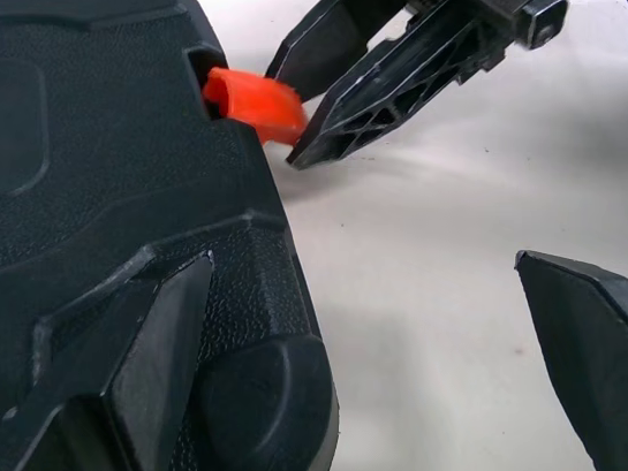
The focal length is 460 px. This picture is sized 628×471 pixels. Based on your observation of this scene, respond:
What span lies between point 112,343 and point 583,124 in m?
0.228

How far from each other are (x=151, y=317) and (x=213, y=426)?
0.028 m

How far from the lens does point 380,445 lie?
12.8 centimetres

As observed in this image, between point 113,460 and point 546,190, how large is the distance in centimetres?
18.5

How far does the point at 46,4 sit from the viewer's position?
159 millimetres

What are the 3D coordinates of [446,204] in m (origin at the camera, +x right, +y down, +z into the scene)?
(0.053, -0.012, 0.181)

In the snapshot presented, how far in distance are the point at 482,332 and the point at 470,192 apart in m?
0.062

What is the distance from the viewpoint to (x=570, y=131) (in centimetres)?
21.0

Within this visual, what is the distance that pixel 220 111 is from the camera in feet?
0.477

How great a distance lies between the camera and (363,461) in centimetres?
12.6

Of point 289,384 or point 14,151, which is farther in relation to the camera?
point 14,151

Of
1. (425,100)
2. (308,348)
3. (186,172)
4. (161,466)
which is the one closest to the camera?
(161,466)

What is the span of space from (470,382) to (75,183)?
5.03 inches

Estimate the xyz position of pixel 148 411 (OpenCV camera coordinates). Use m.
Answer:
(-0.025, 0.027, 0.069)

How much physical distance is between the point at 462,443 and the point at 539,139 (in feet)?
0.473

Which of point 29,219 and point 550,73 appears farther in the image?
point 550,73

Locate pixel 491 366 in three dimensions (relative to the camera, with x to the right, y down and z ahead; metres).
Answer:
(0.057, 0.043, 0.143)

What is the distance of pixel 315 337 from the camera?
0.325 feet

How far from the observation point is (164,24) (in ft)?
0.505

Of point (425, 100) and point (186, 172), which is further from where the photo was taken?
point (425, 100)

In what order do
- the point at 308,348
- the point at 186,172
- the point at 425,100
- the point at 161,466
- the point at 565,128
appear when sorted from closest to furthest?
1. the point at 161,466
2. the point at 308,348
3. the point at 186,172
4. the point at 425,100
5. the point at 565,128

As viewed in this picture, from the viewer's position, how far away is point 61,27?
152 mm

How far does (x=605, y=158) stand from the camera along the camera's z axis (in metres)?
0.201
